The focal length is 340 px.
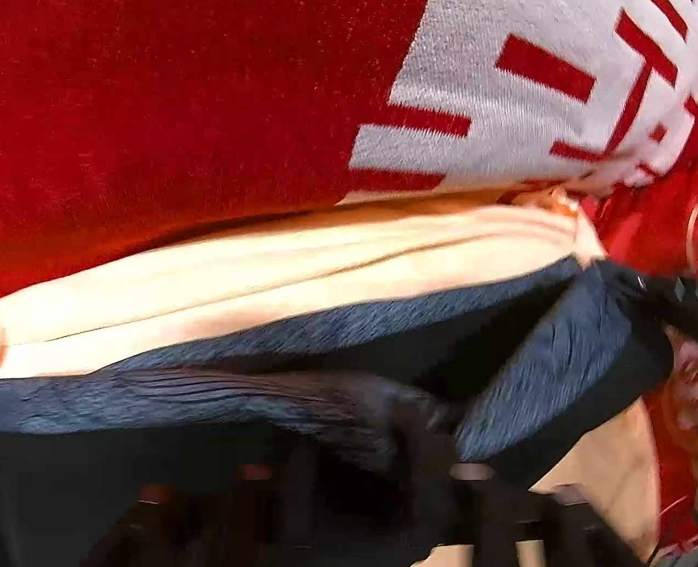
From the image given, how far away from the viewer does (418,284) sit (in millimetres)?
214

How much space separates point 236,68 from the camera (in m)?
0.091

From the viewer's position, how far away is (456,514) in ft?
0.213

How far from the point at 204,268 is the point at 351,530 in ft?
0.559

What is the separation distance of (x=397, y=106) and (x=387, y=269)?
4.26 inches

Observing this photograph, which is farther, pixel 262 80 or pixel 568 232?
pixel 568 232

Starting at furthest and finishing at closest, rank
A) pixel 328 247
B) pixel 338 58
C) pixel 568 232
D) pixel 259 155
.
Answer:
pixel 568 232 → pixel 328 247 → pixel 259 155 → pixel 338 58

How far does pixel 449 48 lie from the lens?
0.101m

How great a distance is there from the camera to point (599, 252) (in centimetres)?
26.9

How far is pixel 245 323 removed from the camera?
185 mm

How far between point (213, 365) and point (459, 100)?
17.5 centimetres

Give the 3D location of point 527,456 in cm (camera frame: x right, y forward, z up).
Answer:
(11.9, 18.0, -11.2)

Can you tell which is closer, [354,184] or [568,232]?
[354,184]

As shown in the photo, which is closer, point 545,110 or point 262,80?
point 262,80

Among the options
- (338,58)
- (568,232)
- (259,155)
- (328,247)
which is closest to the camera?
(338,58)

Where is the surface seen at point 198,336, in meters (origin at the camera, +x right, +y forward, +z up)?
(-0.086, 0.177, -0.029)

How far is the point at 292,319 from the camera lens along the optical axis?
0.182 metres

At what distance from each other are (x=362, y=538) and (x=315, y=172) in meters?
0.189

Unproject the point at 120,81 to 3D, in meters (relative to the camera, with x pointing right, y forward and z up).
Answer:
(-0.074, 0.077, 0.069)

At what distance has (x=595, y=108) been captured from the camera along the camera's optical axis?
13.4cm

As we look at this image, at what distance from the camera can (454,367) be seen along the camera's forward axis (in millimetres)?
195

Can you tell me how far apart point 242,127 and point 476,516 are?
143 millimetres

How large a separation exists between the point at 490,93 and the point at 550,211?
0.572 ft
